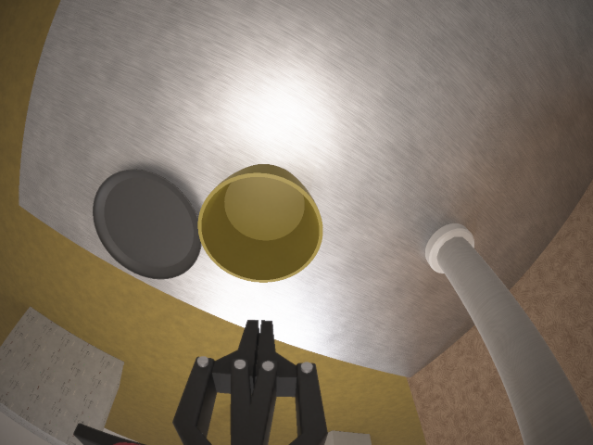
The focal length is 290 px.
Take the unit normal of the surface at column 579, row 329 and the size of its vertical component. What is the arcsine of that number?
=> 0°
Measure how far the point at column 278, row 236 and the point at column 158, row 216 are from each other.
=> 0.184 meters
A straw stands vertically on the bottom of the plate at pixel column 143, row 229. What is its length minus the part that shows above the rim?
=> 0.011 meters
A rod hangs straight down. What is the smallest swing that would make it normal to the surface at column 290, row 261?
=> 82°
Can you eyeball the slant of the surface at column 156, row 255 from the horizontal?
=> 0°
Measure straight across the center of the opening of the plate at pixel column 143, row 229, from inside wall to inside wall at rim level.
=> 0.190 meters
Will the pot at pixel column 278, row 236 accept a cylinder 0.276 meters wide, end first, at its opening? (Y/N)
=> N
